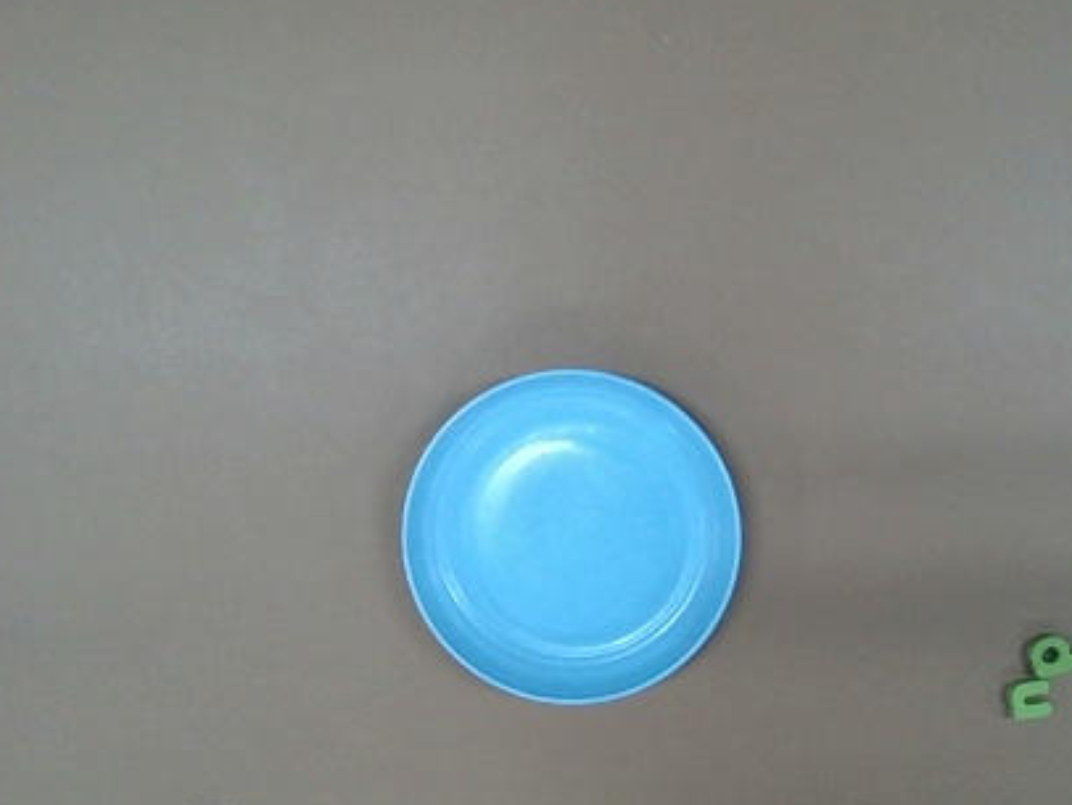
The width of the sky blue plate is 0.201 meters.
